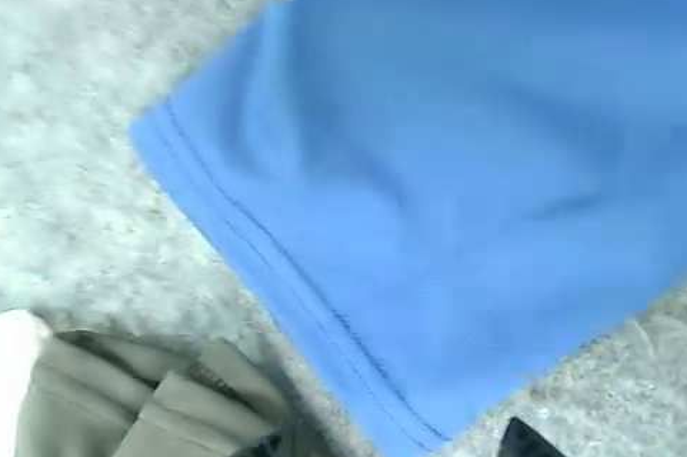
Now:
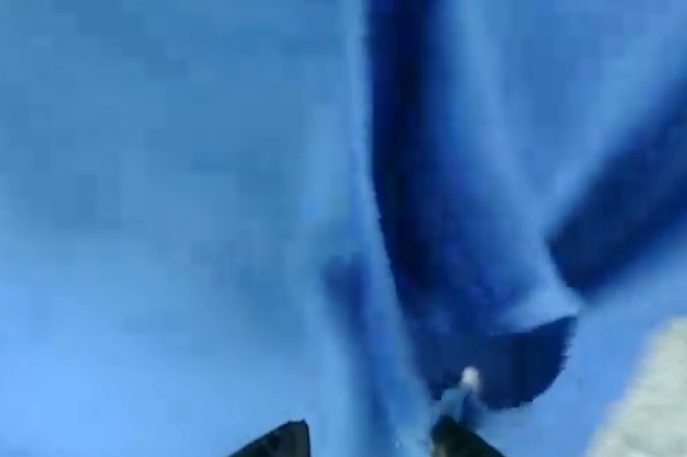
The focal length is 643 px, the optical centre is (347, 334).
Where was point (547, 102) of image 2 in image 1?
out of view
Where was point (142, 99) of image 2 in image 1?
out of view
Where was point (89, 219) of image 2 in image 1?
out of view
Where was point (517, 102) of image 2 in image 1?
out of view
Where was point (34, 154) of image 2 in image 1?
out of view
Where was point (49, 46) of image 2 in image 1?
out of view
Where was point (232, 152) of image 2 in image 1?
out of view
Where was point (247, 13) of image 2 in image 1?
out of view
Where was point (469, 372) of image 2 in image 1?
out of view
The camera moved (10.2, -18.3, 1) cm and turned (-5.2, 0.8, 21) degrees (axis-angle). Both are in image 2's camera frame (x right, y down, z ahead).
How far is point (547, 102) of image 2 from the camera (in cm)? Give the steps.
Same point in image 1: out of view, so can't triangulate
Depth by eye: about 12.5 cm
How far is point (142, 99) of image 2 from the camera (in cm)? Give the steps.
Same point in image 1: out of view, so can't triangulate
Depth by eye: about 12.8 cm
